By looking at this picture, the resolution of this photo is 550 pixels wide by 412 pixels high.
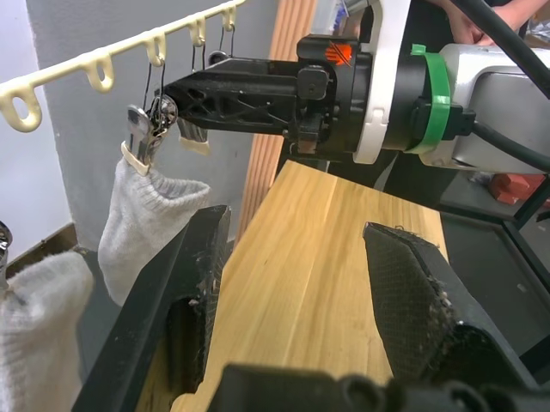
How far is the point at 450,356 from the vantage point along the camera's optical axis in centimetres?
6.2

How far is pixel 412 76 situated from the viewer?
0.466ft

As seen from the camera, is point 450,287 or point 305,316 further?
point 305,316

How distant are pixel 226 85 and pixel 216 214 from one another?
0.08 metres

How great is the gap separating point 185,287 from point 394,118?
0.12 m

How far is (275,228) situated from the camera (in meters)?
0.52

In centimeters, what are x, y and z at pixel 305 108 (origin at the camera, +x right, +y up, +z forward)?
(1.4, 4.2, 14.7)

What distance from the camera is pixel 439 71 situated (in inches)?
5.62

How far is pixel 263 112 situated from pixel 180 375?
0.11 m

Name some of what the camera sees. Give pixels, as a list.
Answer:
- grey sock (147, 219)

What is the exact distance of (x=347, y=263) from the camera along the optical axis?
46.4cm

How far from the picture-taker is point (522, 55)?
0.12 m

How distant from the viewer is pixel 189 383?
7.0cm

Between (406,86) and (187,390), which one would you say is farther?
(406,86)

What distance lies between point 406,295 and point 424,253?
1.0 centimetres

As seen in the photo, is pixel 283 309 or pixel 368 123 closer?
pixel 368 123

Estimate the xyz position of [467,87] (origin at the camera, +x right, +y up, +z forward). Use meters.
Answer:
(0.082, 0.050, 0.141)

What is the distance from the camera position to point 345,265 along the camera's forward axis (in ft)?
1.51
